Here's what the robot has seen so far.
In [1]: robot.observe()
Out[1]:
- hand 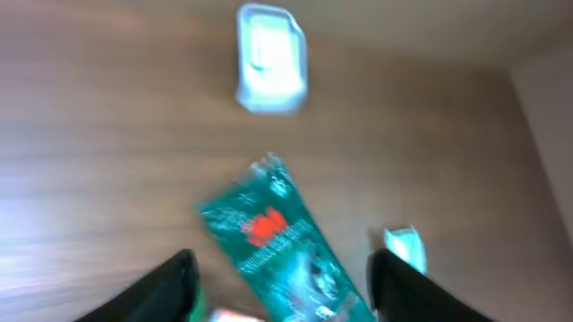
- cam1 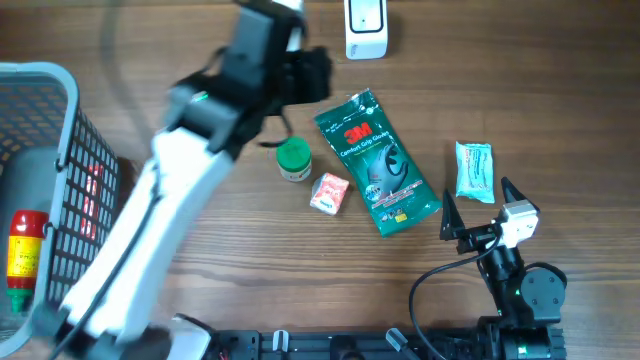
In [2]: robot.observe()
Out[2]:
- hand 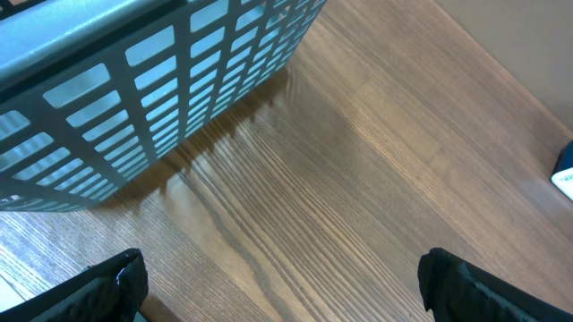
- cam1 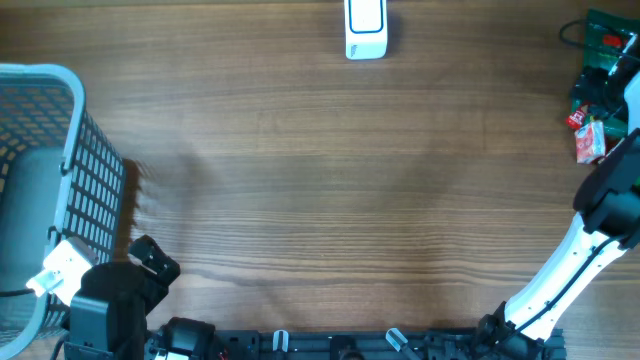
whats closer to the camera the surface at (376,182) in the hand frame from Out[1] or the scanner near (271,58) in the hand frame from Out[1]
The scanner near (271,58) in the hand frame from Out[1]
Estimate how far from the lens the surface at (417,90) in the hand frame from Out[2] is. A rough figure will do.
502mm
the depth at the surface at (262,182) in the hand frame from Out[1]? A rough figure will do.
416mm
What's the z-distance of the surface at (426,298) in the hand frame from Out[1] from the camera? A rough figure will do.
63mm
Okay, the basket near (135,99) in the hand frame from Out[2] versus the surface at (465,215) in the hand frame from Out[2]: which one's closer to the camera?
The basket near (135,99) in the hand frame from Out[2]
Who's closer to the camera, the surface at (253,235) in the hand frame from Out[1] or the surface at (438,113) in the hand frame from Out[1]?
The surface at (253,235) in the hand frame from Out[1]
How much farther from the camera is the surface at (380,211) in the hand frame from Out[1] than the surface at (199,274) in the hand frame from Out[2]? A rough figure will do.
175mm
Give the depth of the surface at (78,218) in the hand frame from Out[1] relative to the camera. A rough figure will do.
339mm
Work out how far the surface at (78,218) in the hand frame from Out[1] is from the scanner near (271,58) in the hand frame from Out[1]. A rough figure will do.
321mm
